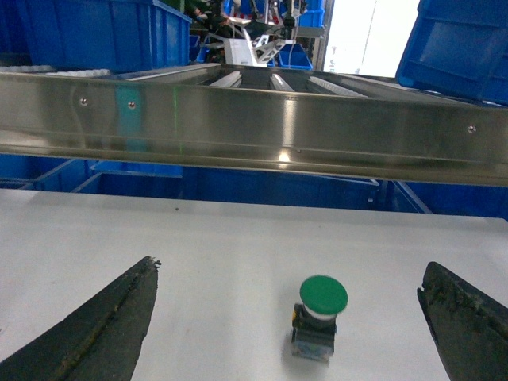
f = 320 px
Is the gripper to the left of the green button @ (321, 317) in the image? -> yes
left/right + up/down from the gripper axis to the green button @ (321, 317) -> Move the gripper 3.8 centimetres right and 13.7 centimetres down.
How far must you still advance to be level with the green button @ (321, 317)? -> About 9.3 centimetres along the axis.
